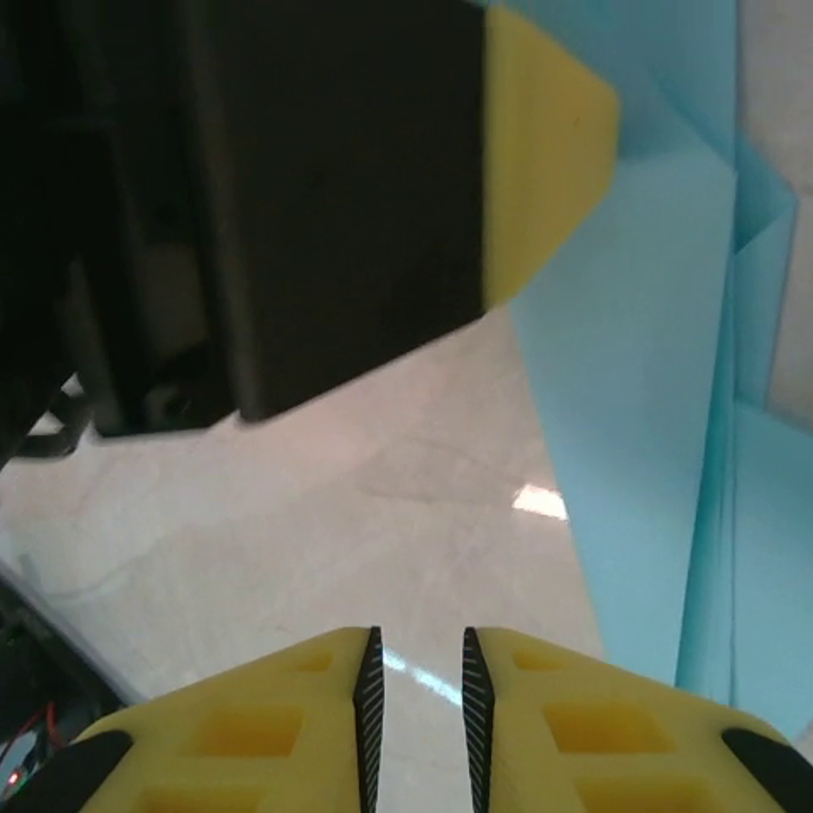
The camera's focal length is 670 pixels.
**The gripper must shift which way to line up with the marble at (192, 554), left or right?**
Left

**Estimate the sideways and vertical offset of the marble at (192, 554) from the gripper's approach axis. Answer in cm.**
Left by 8.9 cm, down by 9.5 cm

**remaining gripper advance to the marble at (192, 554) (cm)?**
14.2 cm

